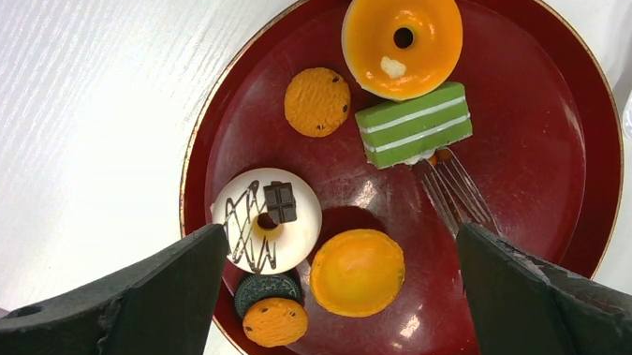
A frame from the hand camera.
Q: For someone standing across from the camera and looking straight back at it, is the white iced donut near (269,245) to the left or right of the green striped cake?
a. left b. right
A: b.
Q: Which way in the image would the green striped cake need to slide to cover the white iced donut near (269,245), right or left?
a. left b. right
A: a.
